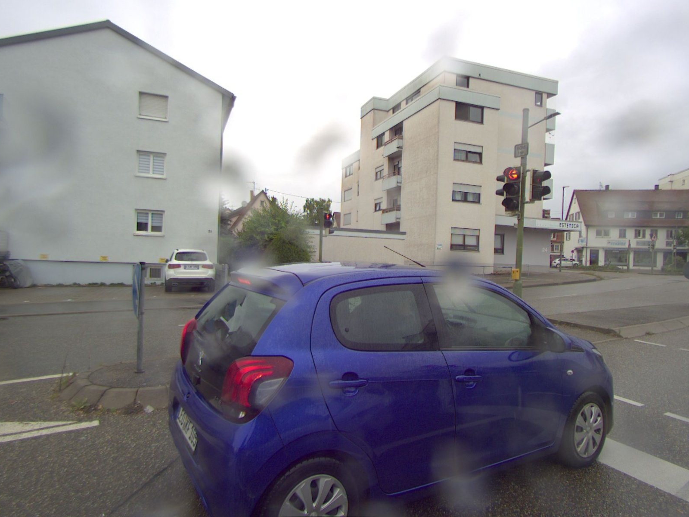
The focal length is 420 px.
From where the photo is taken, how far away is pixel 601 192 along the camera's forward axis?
7313cm

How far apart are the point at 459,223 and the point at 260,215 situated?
1684 cm

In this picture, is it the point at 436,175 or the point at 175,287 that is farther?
the point at 436,175

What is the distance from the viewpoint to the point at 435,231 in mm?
29757

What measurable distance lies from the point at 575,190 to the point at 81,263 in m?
76.5

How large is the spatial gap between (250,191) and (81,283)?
2008 inches

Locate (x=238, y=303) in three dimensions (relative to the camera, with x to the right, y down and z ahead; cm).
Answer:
(-73, 30, 289)

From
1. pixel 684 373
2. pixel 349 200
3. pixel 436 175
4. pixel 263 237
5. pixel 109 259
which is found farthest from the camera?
pixel 349 200

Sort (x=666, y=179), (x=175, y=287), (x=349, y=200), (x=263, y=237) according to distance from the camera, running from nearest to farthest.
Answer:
(x=175, y=287) → (x=263, y=237) → (x=349, y=200) → (x=666, y=179)

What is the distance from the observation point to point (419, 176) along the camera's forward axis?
103 feet

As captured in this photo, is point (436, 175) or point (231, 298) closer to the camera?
point (231, 298)

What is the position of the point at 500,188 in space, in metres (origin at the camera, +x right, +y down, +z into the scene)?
(2.99, -1.29, 8.27)

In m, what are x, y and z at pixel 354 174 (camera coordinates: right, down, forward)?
(1.08, -9.12, 48.11)

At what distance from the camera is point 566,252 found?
7644cm

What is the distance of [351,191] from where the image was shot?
4886cm

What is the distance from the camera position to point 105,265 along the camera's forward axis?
62.2 ft

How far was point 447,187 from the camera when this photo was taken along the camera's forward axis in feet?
98.6

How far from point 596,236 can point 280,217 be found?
67.0 metres

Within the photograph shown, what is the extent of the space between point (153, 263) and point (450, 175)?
2030 centimetres

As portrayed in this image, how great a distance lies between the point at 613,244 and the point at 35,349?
75902mm

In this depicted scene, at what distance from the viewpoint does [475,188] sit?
31.0 metres

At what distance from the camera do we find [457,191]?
30.6 meters

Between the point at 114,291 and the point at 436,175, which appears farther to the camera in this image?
the point at 436,175
